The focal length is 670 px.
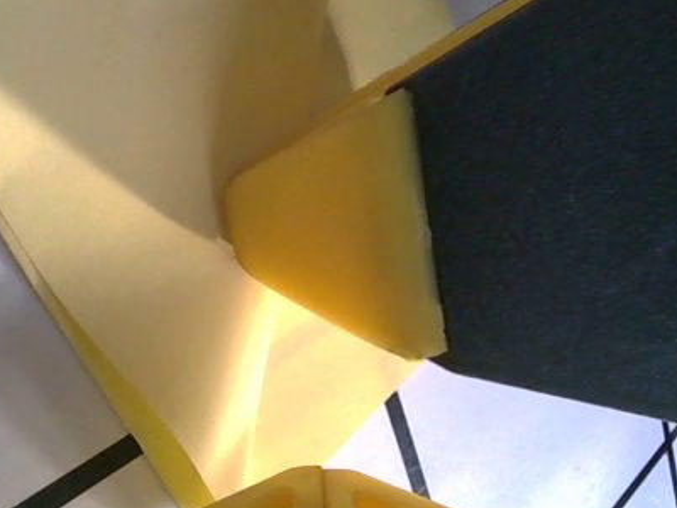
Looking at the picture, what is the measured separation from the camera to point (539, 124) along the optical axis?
0.244 feet

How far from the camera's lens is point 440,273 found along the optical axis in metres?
0.082

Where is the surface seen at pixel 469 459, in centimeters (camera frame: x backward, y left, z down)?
(-15.0, -2.9, 4.6)

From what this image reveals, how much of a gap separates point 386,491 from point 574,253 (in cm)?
3.6

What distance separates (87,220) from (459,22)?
90 millimetres

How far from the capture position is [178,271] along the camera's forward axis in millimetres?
102

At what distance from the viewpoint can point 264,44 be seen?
0.362 ft

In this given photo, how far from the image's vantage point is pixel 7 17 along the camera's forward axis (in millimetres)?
84

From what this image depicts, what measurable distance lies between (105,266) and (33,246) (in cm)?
1.0

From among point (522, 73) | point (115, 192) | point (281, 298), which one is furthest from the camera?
point (281, 298)

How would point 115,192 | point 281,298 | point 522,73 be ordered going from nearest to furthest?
1. point 522,73
2. point 115,192
3. point 281,298

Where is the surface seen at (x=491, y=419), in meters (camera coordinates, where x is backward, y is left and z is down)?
(-0.155, -0.035, 0.038)

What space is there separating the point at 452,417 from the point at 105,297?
0.271ft

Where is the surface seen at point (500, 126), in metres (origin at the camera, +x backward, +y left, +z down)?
(-0.075, -0.018, -0.014)

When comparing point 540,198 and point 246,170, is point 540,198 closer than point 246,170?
Yes

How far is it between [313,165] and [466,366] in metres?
0.032

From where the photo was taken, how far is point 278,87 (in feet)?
0.369

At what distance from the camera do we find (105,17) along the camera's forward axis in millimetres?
93

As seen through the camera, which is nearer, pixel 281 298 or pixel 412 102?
pixel 412 102

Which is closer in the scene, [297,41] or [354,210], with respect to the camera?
[354,210]

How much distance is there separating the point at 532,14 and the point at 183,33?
5.3 centimetres

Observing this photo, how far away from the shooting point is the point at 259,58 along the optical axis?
110 mm

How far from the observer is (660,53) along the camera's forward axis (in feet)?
0.230
